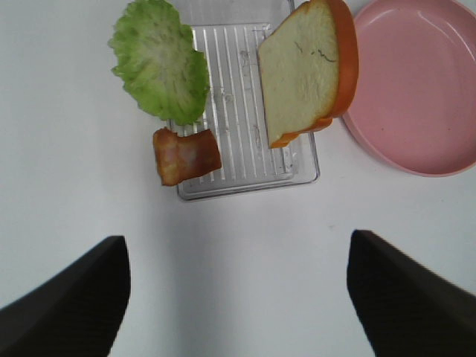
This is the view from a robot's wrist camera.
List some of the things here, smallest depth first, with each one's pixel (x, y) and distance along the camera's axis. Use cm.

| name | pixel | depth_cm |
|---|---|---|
| bread slice | [309, 64] | 29.6 |
| brown meat piece | [178, 159] | 30.4 |
| green lettuce | [158, 64] | 31.5 |
| clear plastic tray | [230, 41] | 39.2 |
| pink plate | [413, 108] | 42.0 |

